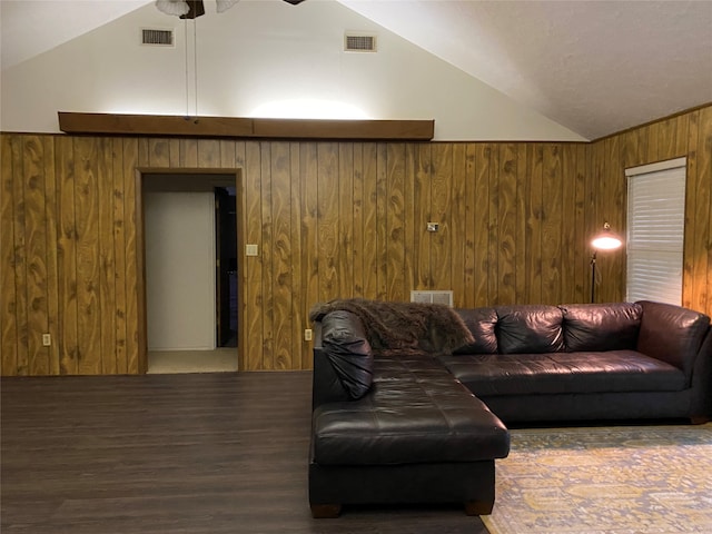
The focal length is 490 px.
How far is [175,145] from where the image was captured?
5027 mm

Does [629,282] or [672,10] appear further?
[629,282]

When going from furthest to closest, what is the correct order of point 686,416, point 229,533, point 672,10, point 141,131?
point 141,131, point 686,416, point 672,10, point 229,533

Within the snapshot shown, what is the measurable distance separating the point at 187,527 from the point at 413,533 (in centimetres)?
109

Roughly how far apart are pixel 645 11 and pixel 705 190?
5.13 feet

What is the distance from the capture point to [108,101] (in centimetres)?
496

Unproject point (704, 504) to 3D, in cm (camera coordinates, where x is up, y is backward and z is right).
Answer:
(-124, -253, 182)

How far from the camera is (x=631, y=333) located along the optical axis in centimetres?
416

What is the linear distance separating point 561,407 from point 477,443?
1494 mm

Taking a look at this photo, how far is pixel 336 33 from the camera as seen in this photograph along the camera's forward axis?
16.8 ft

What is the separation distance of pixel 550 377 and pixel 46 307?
4.86 m

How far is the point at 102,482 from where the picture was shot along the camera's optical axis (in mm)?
2809

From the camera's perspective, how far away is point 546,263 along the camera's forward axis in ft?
17.9

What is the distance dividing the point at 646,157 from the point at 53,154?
5.80m

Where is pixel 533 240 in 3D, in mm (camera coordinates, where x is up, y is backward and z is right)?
(292, -5422, 1981)

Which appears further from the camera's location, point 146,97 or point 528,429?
point 146,97

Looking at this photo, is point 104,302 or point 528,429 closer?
point 528,429

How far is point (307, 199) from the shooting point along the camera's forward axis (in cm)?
521

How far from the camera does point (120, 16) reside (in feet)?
16.1

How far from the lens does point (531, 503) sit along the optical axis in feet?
8.35

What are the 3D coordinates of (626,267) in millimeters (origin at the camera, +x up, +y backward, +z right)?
(-6, -4926, 2748)

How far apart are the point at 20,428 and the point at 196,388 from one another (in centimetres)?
139

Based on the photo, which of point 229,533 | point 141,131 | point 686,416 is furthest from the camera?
point 141,131
